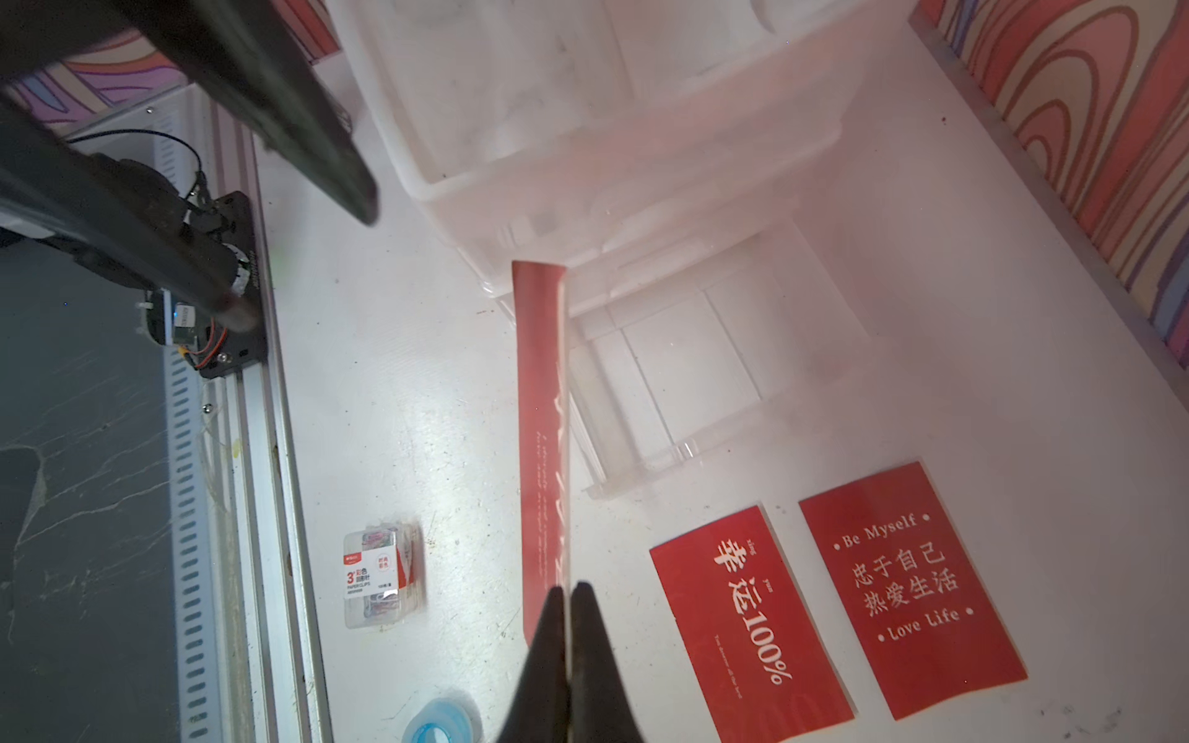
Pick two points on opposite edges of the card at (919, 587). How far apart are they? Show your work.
True size ≈ 9.5 cm
Edges: (850, 618), (971, 564)
Size in the image = √((971 - 850)² + (618 - 564)²) = 133 px
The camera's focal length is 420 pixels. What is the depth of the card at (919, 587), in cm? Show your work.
Distance from the camera = focal length × true size / size in the image = 420 × 9.5 / 133 = 30.0 cm
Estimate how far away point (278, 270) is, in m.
0.46
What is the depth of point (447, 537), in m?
0.37
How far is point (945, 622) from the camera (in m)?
0.30
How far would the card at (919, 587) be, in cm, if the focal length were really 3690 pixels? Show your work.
Distance from the camera = focal length × true size / size in the image = 3690 × 9.5 / 133 = 263.6 cm
